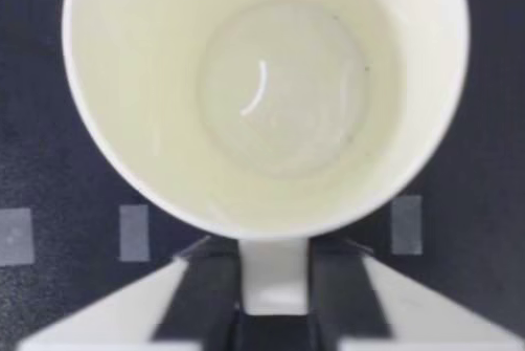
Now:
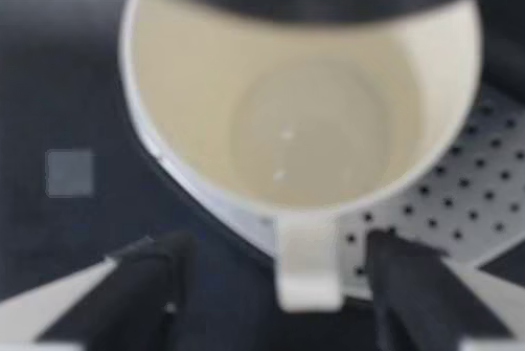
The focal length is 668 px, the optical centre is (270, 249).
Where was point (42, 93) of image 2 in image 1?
out of view
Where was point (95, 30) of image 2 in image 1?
out of view
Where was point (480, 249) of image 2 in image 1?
out of view
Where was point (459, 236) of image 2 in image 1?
out of view
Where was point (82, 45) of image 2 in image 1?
out of view
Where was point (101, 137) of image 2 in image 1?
out of view
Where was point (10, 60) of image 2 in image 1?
out of view
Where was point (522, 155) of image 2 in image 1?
out of view
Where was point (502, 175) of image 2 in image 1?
out of view
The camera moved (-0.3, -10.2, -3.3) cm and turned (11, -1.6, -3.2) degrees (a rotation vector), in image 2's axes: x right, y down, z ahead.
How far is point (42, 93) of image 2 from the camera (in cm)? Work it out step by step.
Match in image 1: out of view, so can't triangulate
Estimated depth ~ 27.5 cm
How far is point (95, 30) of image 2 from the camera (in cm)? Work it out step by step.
Match in image 1: out of view, so can't triangulate
Estimated depth ~ 27.5 cm
